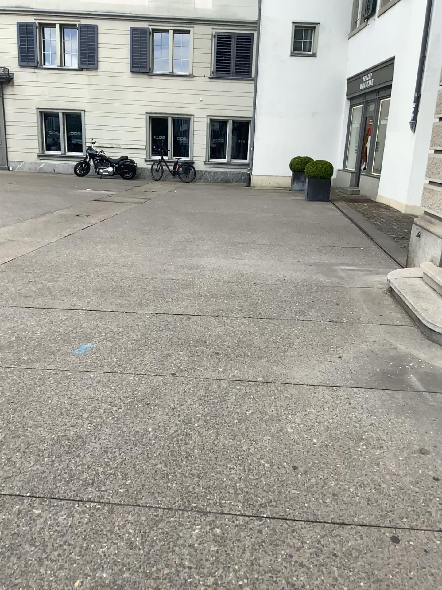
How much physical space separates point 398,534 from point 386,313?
256 centimetres

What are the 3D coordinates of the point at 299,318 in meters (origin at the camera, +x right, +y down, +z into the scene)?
(0.65, 0.24, 4.04)

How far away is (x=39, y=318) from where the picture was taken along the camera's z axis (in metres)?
3.91

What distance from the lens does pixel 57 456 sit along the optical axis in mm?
2215

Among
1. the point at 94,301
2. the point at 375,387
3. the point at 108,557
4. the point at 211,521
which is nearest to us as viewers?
the point at 108,557

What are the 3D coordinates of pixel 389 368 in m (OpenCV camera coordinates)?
(1.10, 0.52, 3.19)

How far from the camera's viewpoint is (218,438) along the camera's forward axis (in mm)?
2393

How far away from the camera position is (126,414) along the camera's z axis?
2566 millimetres

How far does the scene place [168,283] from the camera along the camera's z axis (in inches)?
195

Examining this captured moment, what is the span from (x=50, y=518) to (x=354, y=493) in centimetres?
121

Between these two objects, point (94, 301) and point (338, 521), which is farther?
point (94, 301)

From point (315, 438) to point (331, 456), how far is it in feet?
0.50

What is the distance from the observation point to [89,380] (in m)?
2.93

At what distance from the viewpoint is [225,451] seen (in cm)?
229

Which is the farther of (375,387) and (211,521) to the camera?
(375,387)

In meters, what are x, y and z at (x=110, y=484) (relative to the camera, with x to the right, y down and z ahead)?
(-0.46, 0.82, 2.05)

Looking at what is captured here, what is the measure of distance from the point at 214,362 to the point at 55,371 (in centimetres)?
100

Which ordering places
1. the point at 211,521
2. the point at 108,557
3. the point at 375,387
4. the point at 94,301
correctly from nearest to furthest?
the point at 108,557
the point at 211,521
the point at 375,387
the point at 94,301

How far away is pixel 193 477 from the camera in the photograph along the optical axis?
211 cm

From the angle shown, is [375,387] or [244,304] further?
[244,304]

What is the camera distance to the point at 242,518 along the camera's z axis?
1882 millimetres

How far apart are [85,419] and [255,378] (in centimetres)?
105

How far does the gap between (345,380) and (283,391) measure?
1.43 ft
